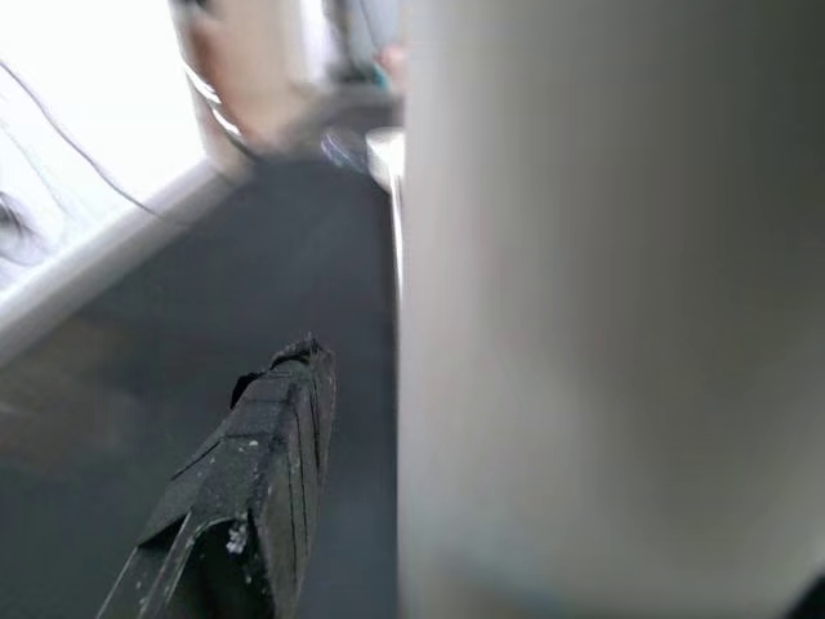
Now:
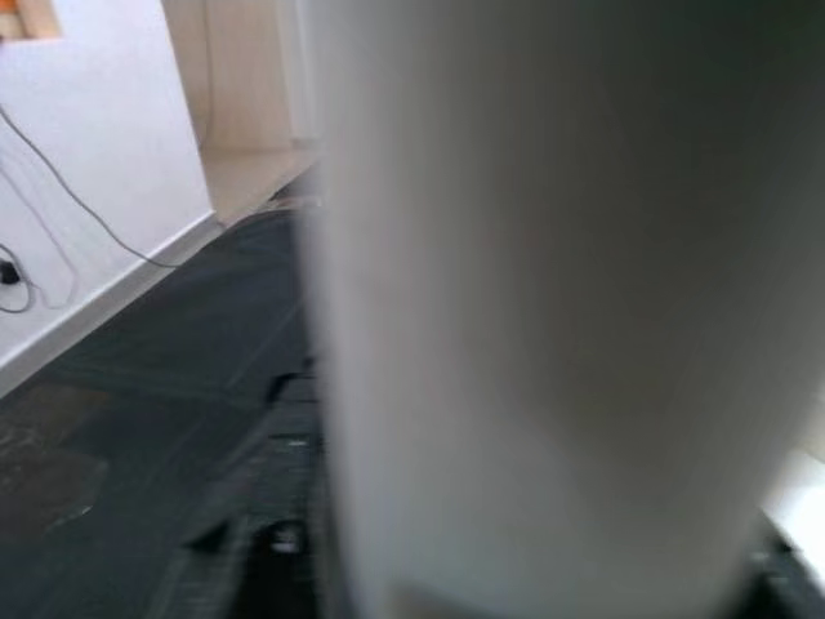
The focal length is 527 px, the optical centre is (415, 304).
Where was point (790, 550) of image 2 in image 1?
out of view
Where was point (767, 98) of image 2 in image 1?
out of view
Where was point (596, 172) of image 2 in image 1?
out of view
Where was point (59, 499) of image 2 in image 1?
[89, 434]
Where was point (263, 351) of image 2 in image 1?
[286, 291]
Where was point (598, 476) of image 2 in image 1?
out of view
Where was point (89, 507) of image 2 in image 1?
[120, 442]
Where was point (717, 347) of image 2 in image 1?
out of view
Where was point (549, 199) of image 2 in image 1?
out of view
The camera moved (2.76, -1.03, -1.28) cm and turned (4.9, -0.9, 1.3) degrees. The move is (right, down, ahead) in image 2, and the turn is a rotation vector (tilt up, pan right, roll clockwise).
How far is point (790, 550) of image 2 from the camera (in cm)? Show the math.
Same point in image 1: out of view, so can't triangulate
Depth by eye ≈ 6.2 cm
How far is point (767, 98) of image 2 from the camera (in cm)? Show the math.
Same point in image 1: out of view, so can't triangulate
Depth by eye ≈ 4.5 cm
